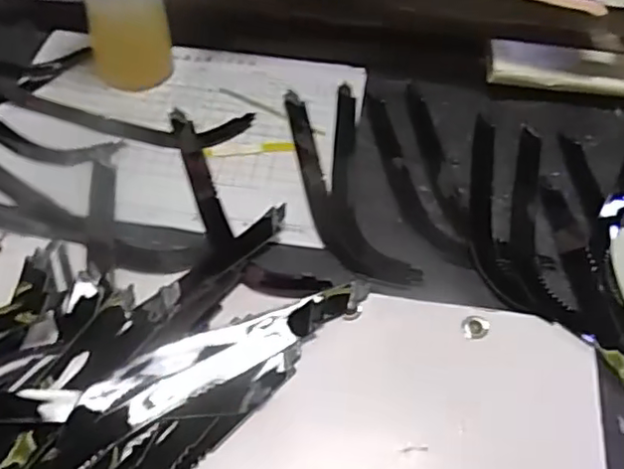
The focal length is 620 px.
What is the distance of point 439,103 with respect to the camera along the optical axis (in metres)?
0.540

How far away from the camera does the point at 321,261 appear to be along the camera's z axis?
42.3 centimetres

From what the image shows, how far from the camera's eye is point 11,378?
358mm

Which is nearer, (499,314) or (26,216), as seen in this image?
(499,314)

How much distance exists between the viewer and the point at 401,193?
0.469m

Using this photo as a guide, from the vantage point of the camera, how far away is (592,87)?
1.769 ft

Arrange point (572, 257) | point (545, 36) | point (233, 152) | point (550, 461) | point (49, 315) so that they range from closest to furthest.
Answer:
point (550, 461), point (49, 315), point (572, 257), point (233, 152), point (545, 36)

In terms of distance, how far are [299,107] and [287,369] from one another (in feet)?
0.803

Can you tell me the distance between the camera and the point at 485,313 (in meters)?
0.391

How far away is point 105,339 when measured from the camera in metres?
0.377

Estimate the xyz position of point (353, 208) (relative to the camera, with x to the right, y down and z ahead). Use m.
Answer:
(0.030, -0.019, 0.457)

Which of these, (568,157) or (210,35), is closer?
(568,157)

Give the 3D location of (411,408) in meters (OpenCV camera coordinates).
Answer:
(0.058, 0.102, 0.359)

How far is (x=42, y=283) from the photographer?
0.402 meters

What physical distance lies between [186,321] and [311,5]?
299 mm

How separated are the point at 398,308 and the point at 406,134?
0.174m

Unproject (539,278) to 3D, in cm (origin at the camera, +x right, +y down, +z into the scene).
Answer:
(15.4, 3.0, 41.6)

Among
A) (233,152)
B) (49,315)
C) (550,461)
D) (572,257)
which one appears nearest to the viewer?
(550,461)

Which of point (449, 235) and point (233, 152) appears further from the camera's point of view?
point (233, 152)

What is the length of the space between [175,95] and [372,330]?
0.900 ft

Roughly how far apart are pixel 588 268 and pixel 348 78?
0.868ft

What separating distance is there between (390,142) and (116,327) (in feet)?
0.840

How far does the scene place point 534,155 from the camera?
499 millimetres
